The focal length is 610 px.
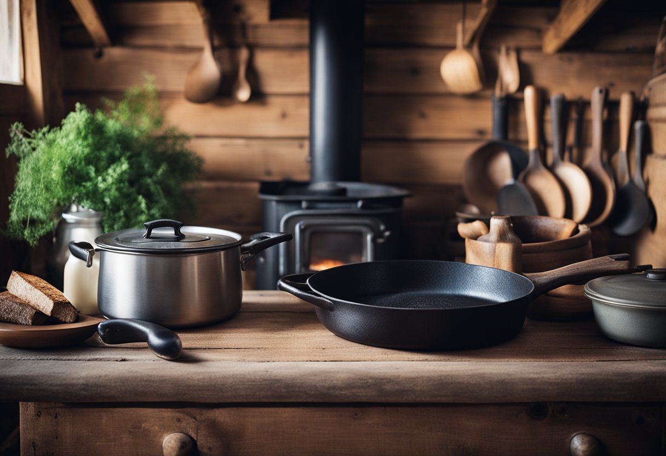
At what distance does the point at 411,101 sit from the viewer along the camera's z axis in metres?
2.57

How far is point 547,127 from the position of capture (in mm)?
2539

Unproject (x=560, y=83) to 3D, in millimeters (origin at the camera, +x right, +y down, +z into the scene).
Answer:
(949, -603, 2529)

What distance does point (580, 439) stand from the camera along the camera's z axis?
0.91m

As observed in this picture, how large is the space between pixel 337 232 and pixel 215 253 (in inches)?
43.3

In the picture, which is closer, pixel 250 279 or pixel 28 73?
pixel 28 73

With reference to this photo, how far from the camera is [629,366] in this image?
36.1 inches

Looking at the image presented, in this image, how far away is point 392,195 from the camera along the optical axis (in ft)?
6.95

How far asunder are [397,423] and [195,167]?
62.4 inches

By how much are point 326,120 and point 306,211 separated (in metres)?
0.48

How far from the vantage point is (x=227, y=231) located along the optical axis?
3.92ft

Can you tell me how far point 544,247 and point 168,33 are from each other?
192 cm

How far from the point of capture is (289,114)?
101 inches

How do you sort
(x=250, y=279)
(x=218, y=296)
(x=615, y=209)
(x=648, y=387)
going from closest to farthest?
(x=648, y=387)
(x=218, y=296)
(x=615, y=209)
(x=250, y=279)

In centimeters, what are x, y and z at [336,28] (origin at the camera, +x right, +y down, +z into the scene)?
(1, -76, 230)

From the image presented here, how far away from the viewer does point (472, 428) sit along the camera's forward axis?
3.05ft

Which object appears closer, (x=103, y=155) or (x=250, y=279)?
(x=103, y=155)

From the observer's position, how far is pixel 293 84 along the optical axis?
254cm

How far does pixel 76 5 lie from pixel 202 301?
5.44ft

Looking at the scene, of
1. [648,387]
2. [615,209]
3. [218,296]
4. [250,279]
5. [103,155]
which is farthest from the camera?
[250,279]

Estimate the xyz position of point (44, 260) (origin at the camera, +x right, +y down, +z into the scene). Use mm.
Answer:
(-1040, 116, 2184)

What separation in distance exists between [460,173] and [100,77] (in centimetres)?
156

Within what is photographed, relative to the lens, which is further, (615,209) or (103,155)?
(615,209)
